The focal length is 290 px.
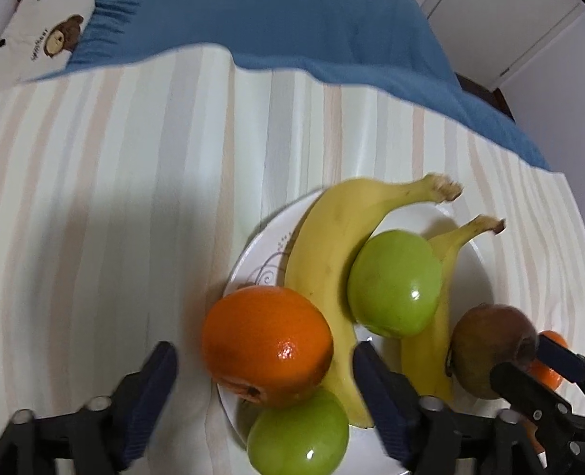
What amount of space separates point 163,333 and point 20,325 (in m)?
0.085

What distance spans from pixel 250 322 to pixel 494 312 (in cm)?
13.3

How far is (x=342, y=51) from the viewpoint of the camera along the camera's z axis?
0.621 metres

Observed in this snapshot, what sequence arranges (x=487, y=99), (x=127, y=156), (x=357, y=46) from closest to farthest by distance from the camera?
(x=127, y=156) → (x=357, y=46) → (x=487, y=99)

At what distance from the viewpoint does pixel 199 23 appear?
22.06 inches

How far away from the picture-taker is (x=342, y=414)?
0.368ft

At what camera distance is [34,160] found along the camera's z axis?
116 mm

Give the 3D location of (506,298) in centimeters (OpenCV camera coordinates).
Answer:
(17.1, 4.2, 18.1)

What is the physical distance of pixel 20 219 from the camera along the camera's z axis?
109 millimetres

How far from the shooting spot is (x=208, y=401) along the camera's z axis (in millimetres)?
128

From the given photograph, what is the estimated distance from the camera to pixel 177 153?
140mm

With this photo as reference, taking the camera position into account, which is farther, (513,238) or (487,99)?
(487,99)

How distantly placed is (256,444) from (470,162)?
9.82 inches

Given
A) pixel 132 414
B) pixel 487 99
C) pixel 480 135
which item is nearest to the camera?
pixel 132 414

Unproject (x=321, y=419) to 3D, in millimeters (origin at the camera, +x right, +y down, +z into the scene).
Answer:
(14, 76, 105)

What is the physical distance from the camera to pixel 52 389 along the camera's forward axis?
0.095 metres

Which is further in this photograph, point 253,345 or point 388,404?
point 253,345

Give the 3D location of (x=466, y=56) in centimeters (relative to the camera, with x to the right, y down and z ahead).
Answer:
(102.9, -107.2, 122.6)

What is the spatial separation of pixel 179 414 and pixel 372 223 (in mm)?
142

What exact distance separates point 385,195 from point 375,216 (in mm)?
13

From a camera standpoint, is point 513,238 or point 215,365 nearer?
point 215,365

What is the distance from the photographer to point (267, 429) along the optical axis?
10.5cm

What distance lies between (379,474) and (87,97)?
0.305m
